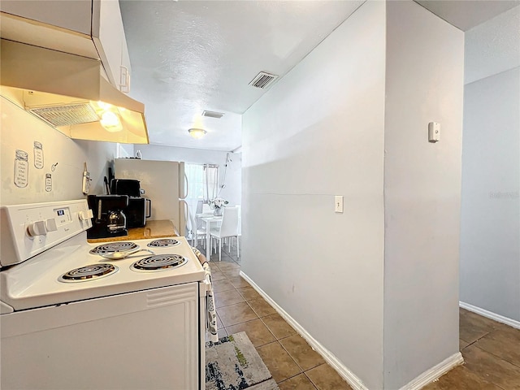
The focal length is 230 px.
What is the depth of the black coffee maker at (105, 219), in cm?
162.2
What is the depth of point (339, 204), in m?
1.58
